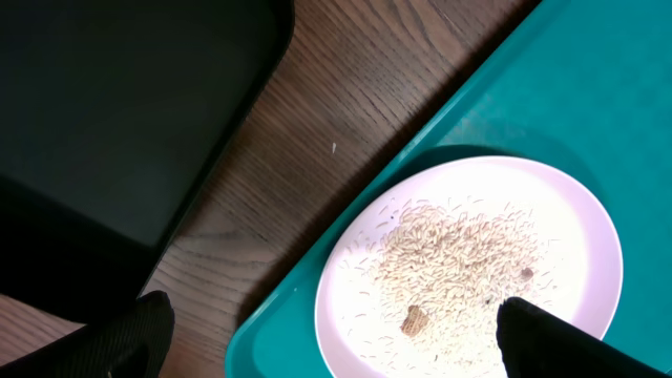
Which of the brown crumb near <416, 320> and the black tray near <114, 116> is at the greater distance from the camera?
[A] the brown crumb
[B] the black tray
[A] the brown crumb

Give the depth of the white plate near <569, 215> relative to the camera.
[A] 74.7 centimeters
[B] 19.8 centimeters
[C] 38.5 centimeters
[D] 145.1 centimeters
[B] 19.8 centimeters

